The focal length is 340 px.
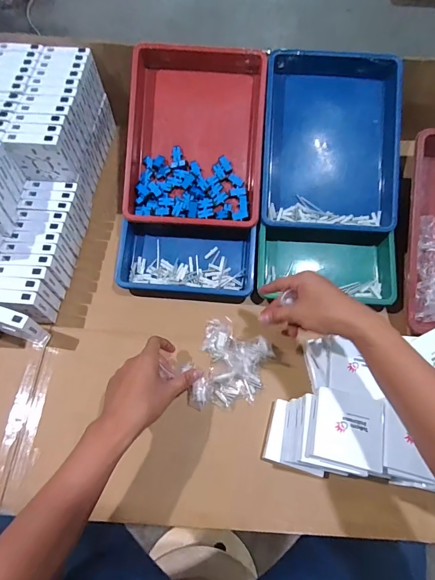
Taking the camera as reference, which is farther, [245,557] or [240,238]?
[245,557]

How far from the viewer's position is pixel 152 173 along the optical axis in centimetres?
62.9

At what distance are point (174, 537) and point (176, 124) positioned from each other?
114.8cm

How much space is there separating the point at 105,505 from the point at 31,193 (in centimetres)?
51.2

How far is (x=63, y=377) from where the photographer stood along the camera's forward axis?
21.87 inches

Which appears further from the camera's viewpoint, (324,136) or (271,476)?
(324,136)

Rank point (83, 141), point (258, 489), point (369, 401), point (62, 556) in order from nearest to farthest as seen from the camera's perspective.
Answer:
point (62, 556) < point (369, 401) < point (258, 489) < point (83, 141)

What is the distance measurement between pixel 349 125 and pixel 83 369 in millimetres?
634

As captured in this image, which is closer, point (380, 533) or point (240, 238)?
point (380, 533)

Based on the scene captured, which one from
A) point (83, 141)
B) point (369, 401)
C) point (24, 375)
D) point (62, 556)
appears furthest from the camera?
point (83, 141)

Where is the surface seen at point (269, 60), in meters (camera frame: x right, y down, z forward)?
(0.090, -0.398, 0.597)

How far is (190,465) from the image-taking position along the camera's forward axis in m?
0.507

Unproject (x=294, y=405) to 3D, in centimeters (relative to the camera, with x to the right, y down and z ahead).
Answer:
(11.2, 16.8, 50.1)

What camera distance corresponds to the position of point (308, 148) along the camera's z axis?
640 mm

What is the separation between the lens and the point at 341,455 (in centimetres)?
41.8

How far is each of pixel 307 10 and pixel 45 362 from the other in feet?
8.504

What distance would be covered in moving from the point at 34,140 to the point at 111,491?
1.761 feet

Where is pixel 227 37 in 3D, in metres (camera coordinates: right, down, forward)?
(0.066, -1.629, 2.221)

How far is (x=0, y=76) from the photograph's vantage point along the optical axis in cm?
59.5

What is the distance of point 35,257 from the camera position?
1.798 ft

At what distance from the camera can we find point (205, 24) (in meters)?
2.265

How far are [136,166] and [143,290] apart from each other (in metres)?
0.226

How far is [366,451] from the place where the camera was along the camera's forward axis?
41.8cm
